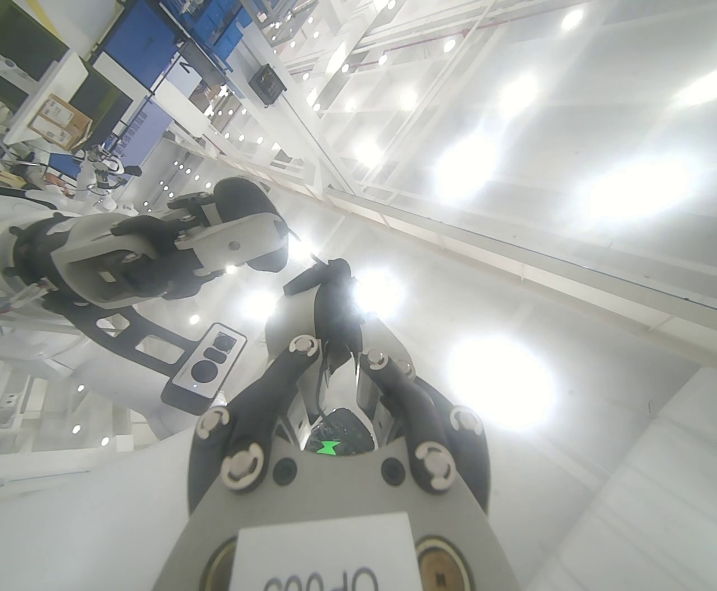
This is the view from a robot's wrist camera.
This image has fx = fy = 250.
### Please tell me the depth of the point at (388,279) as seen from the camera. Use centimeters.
369.0

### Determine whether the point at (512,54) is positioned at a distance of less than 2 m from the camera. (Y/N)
N

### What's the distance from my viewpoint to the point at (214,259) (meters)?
0.147

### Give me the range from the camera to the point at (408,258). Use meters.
3.638

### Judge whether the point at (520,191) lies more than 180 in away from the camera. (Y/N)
N

